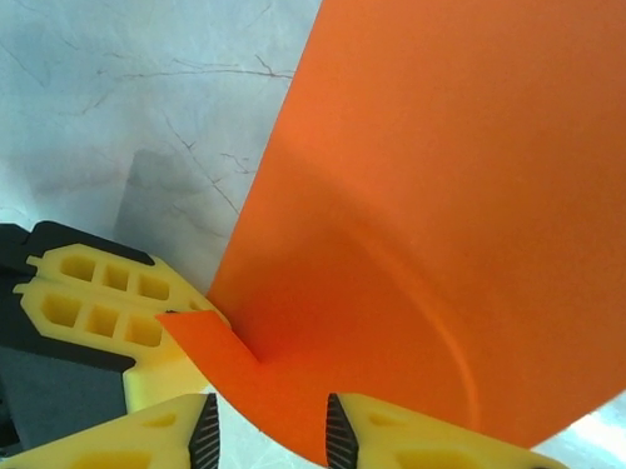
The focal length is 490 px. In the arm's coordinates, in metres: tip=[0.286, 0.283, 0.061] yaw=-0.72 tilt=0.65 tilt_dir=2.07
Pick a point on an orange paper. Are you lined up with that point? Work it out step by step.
Orange paper: pixel (450, 253)
Where the gripper would land, going straight down: (378, 326)
Gap right in the picture ≈ 0.017 m
Gap up in the picture ≈ 0.023 m
Picture right, in the arm's axes = (cos(yaw), sin(yaw)) = (cos(-0.72), sin(-0.72)) = (0.752, -0.659)
Picture up, in the arm's axes = (-sin(yaw), cos(yaw)) = (0.659, 0.752)
Move = gap right × picture right + gap up × picture up = 0.017 × (0.752, -0.659) + 0.023 × (0.659, 0.752) = (0.028, 0.006) m
Goal = tip + move = (0.286, 0.283) + (0.028, 0.006) = (0.314, 0.289) m
Distance to move = √(0.028² + 0.006²) = 0.029 m
Lined up (within 0.02 m)? 0.029 ≥ 0.02, so no
